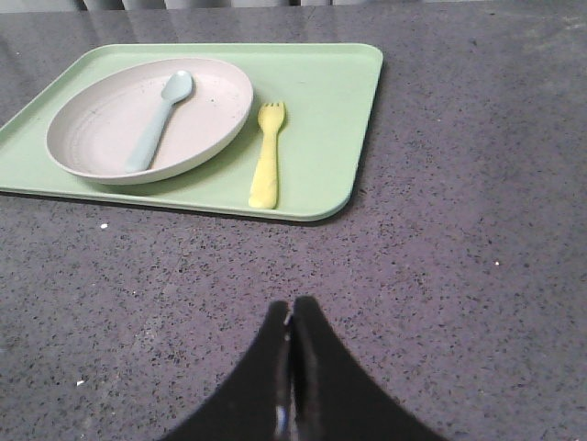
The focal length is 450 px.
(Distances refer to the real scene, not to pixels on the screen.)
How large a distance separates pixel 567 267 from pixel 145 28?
23.33 inches

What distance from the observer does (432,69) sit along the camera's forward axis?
0.472 metres

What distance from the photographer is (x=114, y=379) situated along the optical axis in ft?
0.902

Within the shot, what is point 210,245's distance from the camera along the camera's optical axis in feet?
1.115

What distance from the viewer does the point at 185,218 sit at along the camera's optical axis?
0.364 metres

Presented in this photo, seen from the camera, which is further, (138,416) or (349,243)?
(349,243)

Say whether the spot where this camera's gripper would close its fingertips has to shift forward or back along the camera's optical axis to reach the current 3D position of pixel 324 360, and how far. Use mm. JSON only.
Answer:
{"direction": "back", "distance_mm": 34}

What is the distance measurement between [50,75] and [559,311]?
0.594 m

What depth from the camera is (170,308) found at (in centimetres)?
30.5

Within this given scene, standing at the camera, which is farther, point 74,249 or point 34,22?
point 34,22

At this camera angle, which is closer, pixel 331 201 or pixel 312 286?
pixel 312 286

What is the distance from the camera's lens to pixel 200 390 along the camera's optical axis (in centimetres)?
26.3

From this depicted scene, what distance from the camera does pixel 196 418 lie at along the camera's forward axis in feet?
0.218

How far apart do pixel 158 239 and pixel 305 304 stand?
0.264m

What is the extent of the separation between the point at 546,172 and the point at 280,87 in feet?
0.875

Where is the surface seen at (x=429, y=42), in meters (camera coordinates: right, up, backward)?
(0.157, 0.188, -0.513)

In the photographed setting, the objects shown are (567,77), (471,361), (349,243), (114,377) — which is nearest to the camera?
(471,361)

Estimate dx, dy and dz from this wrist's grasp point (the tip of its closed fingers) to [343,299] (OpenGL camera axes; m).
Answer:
(0.031, -0.026, -0.176)

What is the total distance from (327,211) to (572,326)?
164mm

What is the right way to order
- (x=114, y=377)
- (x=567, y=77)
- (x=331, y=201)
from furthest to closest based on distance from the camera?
(x=567, y=77)
(x=331, y=201)
(x=114, y=377)

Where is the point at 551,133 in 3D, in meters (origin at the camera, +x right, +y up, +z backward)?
(0.216, 0.063, -0.378)

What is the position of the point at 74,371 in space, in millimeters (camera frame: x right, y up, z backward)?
(-134, -100, -282)

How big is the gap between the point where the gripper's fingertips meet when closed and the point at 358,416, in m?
0.051

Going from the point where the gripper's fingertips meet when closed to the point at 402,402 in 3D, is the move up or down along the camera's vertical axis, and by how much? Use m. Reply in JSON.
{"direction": "down", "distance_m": 0.072}

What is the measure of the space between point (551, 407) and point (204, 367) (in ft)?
0.623

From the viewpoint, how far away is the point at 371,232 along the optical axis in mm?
328

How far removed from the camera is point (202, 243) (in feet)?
1.126
